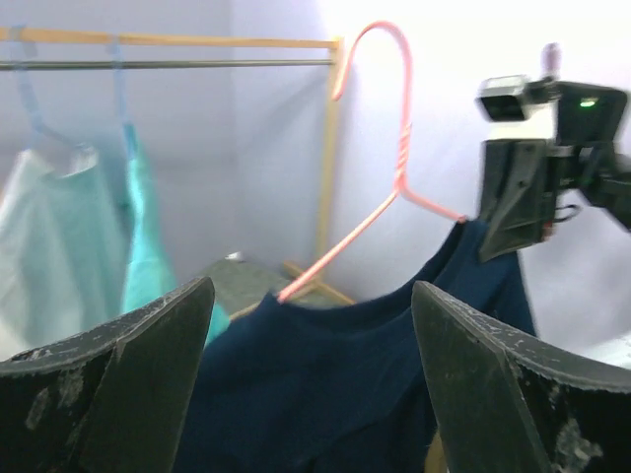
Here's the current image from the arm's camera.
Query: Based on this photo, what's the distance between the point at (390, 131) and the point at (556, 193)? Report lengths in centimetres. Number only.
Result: 47.8
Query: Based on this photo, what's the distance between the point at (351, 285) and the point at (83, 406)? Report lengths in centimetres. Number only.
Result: 98.5
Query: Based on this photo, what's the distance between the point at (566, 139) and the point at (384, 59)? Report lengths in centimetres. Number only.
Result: 45.6
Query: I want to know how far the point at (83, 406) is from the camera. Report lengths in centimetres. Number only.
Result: 6.9
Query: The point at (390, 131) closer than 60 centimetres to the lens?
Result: no
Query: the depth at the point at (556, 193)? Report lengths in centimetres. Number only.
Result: 37.4
